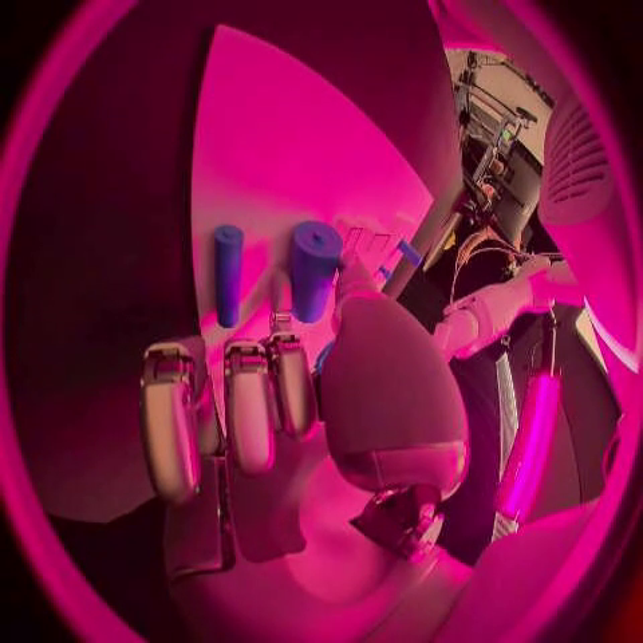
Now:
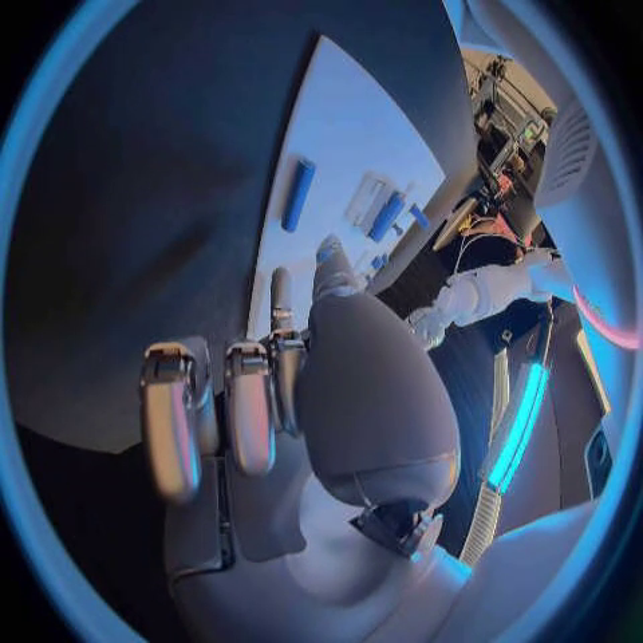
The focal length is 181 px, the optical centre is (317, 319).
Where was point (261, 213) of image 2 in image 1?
[188, 308]
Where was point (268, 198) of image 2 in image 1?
[192, 289]
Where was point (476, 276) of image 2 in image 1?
[474, 301]
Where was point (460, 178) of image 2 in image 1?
[447, 198]
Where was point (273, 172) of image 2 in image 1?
[188, 253]
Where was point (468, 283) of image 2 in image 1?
[466, 310]
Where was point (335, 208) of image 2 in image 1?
hidden
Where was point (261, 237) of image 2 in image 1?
[198, 335]
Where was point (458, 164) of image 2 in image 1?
[445, 183]
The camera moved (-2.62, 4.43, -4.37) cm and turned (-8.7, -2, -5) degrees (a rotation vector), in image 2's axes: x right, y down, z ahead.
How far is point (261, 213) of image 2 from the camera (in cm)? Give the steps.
Same point in image 1: (188, 308)
Lens distortion: too large to triangulate
Estimated depth ≈ 13.6 cm
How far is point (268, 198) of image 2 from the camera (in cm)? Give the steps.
Same point in image 1: (192, 289)
Lens distortion: too large to triangulate
Estimated depth ≈ 12.9 cm
